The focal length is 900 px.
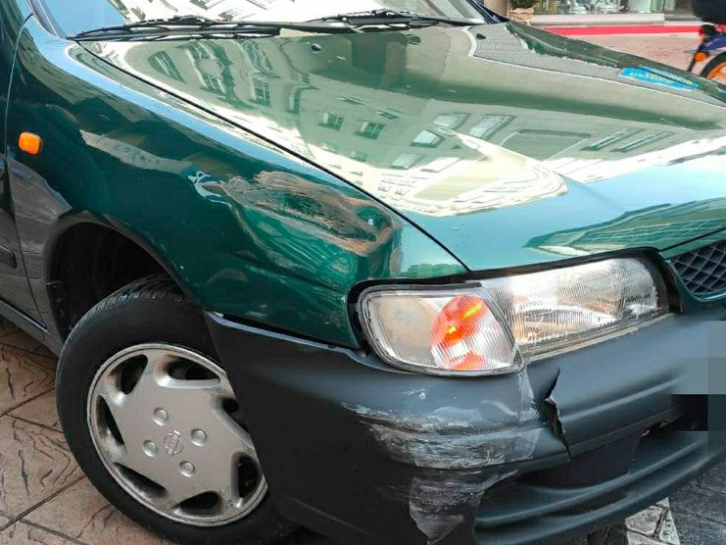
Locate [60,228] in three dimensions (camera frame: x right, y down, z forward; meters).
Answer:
(-0.76, -0.11, 2.27)

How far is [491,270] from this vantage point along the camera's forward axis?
168 cm

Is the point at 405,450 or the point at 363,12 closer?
the point at 405,450

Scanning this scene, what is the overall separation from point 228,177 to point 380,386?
544mm

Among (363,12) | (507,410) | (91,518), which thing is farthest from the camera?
(363,12)

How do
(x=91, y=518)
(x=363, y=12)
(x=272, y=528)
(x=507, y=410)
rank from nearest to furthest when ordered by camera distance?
(x=507, y=410) → (x=272, y=528) → (x=91, y=518) → (x=363, y=12)

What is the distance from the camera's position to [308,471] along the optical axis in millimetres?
1811

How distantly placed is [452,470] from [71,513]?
1.31m

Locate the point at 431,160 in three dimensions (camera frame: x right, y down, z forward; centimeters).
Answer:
(14, -23, 186)

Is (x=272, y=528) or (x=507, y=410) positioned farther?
(x=272, y=528)

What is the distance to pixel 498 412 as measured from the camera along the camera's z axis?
1.65 metres

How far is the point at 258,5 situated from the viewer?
2.72m

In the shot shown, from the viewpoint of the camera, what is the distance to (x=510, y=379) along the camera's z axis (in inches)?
66.2

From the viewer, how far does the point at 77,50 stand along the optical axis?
230cm

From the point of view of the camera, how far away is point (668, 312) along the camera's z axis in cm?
187

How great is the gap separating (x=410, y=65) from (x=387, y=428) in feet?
3.83

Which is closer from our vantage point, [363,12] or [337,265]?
[337,265]

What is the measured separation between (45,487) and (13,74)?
1162mm

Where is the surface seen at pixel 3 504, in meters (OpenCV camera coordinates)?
(-1.00, 0.65, 2.55)

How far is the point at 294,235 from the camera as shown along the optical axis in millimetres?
1743

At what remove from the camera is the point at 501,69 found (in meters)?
2.52

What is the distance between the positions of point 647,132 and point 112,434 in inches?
59.5

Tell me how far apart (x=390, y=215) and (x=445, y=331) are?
240mm
